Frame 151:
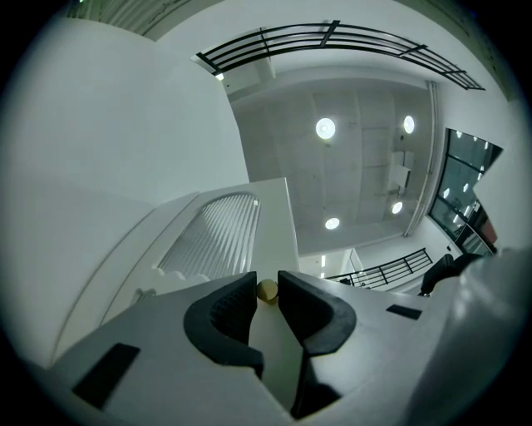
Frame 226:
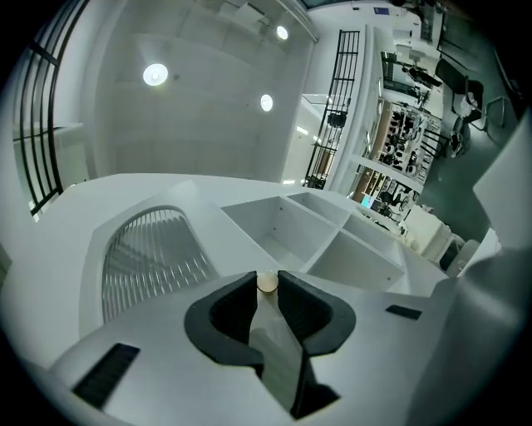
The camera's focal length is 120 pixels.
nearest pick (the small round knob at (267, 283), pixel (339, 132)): small round knob at (267, 283)
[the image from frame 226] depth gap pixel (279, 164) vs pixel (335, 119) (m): 2.15
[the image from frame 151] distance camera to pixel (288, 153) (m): 3.91
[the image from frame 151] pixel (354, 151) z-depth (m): 3.55
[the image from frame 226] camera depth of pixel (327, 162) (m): 4.11
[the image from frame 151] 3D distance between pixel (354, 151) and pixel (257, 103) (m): 3.51
